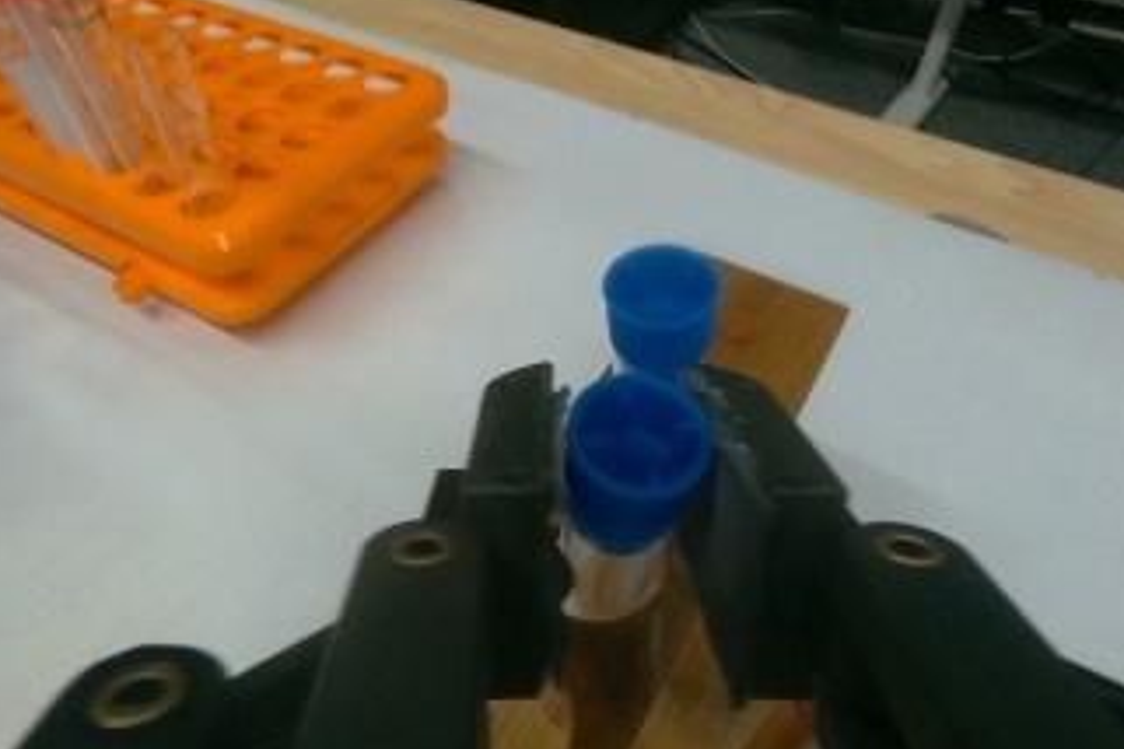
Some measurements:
**What width must the gripper clear to close on the blue cap seen at (635, 418) (centimeters)? Format: JSON**
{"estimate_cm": 1.5}

**What is the distance between the camera and the blue cap seen at (635, 418) (centimeters)? Format: JSON**
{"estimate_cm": 8.7}

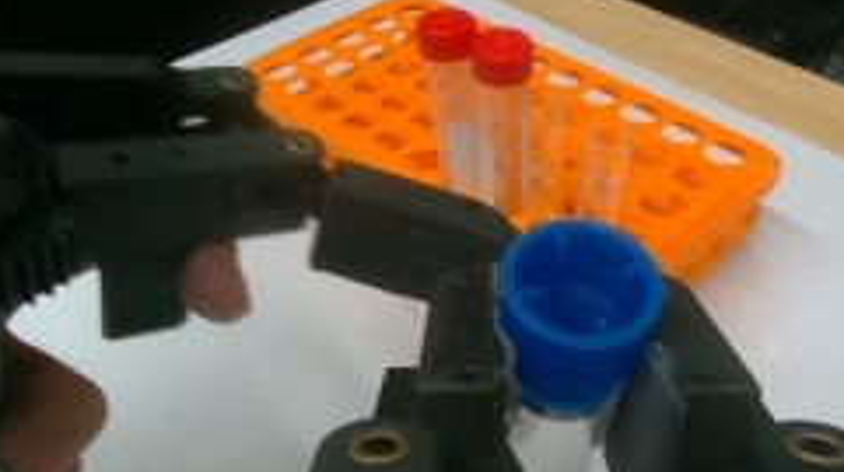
**What is the distance between the camera and the orange rack (centimeters)? Format: JSON**
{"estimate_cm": 37.3}

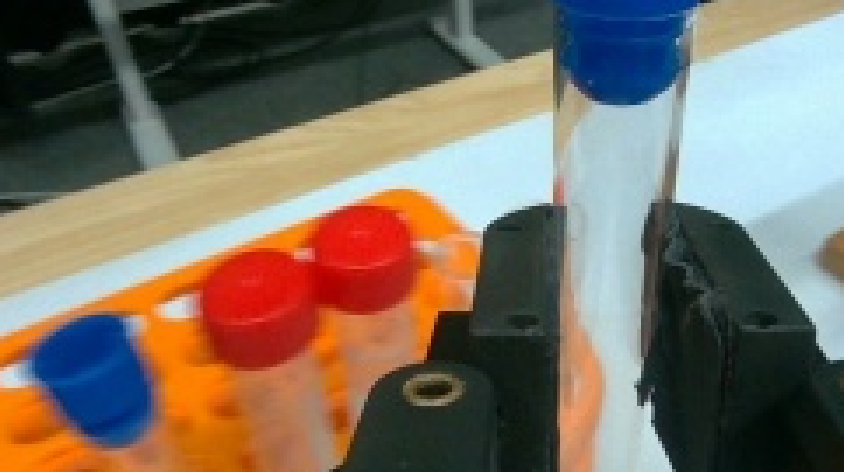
**What is the distance between the camera and the blue cap seen at (89, 372) (centimeters)? Format: JSON**
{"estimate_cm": 11.9}

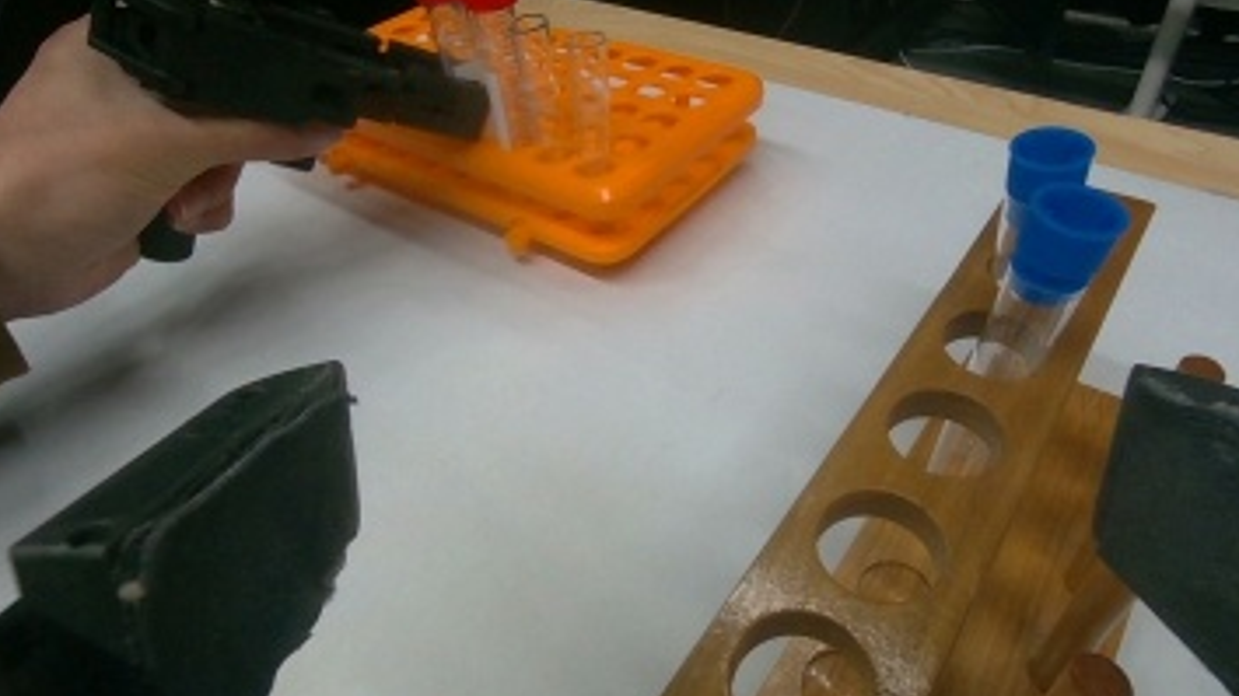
**What is the distance between the camera and the blue cap seen at (1076, 218) (centimeters)? Format: JSON**
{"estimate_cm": 14.0}

